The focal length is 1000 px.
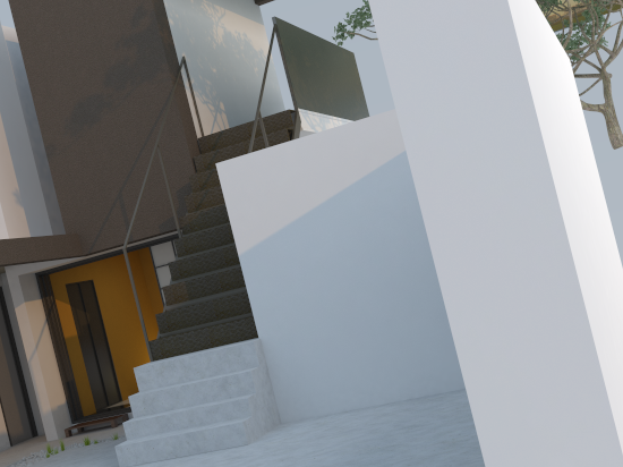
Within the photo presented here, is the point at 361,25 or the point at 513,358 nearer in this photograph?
the point at 513,358

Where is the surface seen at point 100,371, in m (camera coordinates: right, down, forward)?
(-2.81, 1.83, 13.11)

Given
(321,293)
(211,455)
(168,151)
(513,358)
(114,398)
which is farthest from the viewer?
(114,398)

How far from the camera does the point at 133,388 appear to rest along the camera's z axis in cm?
1378

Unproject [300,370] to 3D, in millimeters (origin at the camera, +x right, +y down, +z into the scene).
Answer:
(-90, 1128, 8235)

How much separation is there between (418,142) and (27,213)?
9524 millimetres

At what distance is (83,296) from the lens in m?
13.2

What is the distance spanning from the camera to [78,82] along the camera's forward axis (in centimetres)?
1118

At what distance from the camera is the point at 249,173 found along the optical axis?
8.31 meters

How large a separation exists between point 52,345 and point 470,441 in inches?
301

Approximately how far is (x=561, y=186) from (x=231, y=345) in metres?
4.88

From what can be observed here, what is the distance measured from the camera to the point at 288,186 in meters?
8.20

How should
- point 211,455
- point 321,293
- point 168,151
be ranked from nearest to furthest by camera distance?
point 211,455
point 321,293
point 168,151

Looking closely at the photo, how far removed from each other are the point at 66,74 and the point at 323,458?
6.52 metres

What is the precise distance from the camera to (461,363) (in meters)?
3.76

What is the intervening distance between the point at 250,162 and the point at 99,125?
3452 mm

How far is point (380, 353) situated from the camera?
8019 millimetres

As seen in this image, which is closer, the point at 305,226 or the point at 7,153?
the point at 305,226

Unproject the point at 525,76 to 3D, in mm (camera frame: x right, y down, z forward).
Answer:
(759, -558, 3650)

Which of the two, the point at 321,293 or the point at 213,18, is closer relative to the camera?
the point at 321,293

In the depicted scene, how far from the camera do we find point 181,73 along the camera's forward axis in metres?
11.1

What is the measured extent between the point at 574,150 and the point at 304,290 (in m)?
3.29

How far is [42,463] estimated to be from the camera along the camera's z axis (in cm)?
946
